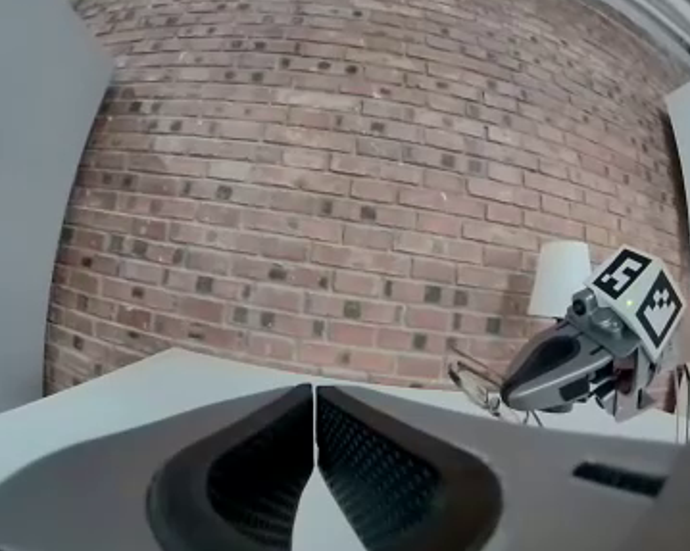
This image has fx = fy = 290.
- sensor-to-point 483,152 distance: 0.73 m
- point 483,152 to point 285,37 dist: 0.66 m
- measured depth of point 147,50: 0.62 m
